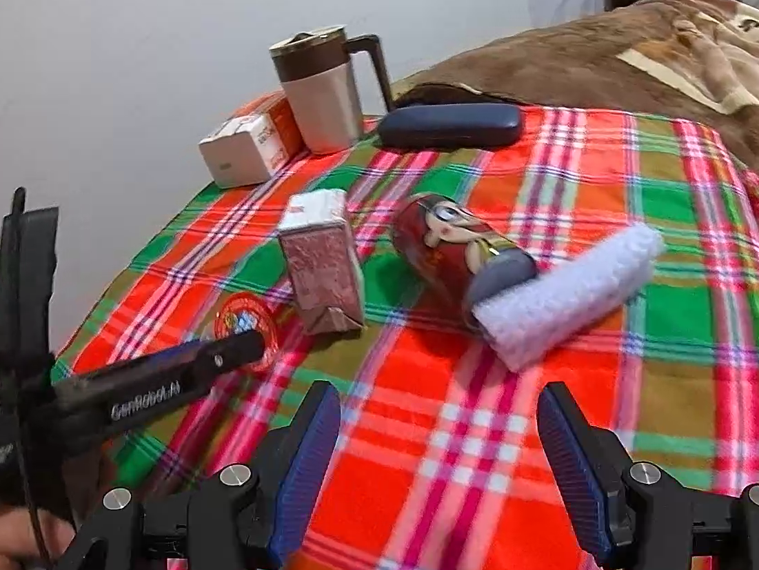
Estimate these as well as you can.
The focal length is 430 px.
The camera is separated from the can at [461, 257] by 21.5 cm.
The real width of the can at [461, 257] is roughly 4.6 cm.
Along the camera's viewing axis, the small box at [315, 235] is 21.3 cm out.
Judging from the image, the small box at [315, 235] is about 8.4 cm long.
